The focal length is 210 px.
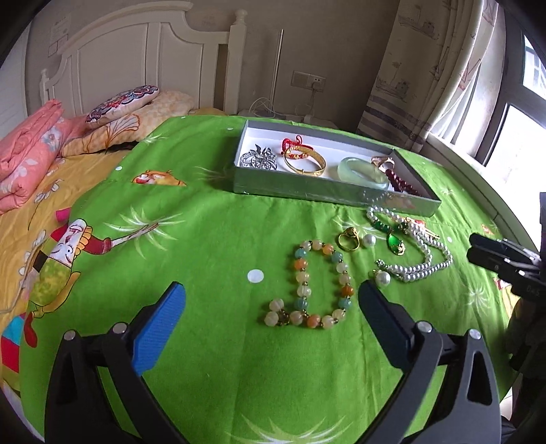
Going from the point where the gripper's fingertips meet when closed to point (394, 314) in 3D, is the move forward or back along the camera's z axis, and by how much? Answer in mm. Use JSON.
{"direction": "back", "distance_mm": 58}

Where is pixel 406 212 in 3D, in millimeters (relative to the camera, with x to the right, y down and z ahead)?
(183, -16, 245)

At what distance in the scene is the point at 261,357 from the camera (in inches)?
4.45

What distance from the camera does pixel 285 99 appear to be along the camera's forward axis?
96.6 cm

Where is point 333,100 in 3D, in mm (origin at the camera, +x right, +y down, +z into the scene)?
(337, -679, 968)

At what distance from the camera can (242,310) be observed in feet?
0.443

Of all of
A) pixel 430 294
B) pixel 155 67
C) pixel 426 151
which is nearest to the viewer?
pixel 430 294

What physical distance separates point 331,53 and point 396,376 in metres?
1.211

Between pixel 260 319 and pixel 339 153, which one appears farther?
pixel 339 153

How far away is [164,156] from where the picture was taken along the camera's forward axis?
0.264m

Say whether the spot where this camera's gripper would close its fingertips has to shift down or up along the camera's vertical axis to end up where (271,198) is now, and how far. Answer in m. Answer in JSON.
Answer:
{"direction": "up", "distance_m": 0.063}

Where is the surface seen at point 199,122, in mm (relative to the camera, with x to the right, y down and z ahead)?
(-147, -207, 374)

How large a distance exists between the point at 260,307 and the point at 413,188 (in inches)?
12.37

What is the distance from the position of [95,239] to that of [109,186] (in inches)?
3.51

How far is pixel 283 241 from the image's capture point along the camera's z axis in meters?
0.184

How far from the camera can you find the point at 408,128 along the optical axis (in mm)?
677

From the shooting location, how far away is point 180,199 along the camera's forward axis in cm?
20.1

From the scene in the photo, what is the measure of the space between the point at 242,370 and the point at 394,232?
8.27 inches

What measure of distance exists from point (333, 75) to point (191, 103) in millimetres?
745

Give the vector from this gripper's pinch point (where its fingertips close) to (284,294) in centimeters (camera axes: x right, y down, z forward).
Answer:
(1.0, 1.6, 1.8)

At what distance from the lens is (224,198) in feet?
0.698

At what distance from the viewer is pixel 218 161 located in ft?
0.872

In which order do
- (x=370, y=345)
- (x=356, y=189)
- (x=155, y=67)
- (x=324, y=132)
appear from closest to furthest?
(x=370, y=345) → (x=356, y=189) → (x=324, y=132) → (x=155, y=67)

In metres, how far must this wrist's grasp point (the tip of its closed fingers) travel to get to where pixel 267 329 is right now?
0.035

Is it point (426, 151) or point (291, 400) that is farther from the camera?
point (426, 151)

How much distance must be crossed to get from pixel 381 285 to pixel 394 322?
0.325ft

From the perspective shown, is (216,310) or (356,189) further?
(356,189)
